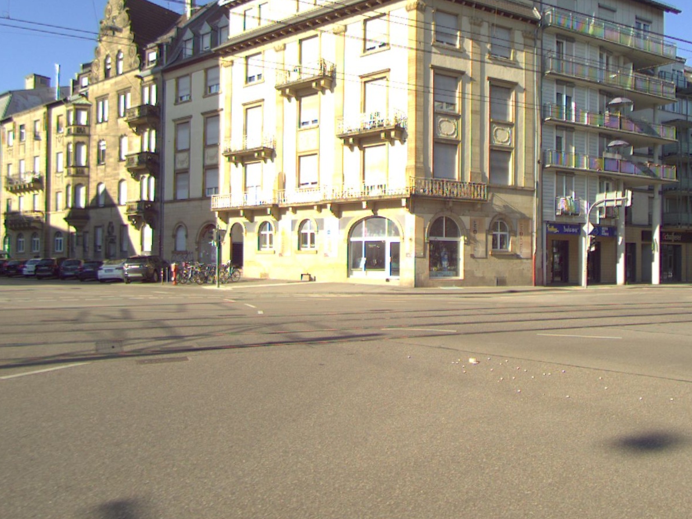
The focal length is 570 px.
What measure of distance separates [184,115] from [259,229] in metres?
11.5

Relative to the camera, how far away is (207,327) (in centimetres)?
1034

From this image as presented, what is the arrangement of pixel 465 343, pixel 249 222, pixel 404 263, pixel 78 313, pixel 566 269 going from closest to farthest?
1. pixel 465 343
2. pixel 78 313
3. pixel 404 263
4. pixel 249 222
5. pixel 566 269

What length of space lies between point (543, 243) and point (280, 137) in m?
19.7

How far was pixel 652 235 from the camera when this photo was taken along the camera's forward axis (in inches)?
1567

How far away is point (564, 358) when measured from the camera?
7640mm

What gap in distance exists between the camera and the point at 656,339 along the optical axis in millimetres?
9082

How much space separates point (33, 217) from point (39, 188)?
2743mm

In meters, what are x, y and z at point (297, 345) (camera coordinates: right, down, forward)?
(-0.70, 1.20, 8.41)

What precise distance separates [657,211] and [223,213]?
114 ft

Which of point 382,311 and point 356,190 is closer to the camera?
point 382,311

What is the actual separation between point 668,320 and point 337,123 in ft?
77.4

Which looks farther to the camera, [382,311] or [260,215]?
[260,215]

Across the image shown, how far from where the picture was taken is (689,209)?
45563 mm

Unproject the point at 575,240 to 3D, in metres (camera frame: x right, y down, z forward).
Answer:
(14.96, -1.18, 36.56)

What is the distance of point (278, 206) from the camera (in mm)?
36477

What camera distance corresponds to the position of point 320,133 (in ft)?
112

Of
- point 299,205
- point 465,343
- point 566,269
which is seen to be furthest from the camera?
point 566,269

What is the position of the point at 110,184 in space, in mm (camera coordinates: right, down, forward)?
(-19875, -6081, 49093)

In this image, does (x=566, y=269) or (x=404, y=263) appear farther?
(x=566, y=269)

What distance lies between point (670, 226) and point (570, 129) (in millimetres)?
17378

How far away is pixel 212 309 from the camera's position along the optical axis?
549 inches

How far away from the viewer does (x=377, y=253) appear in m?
35.5
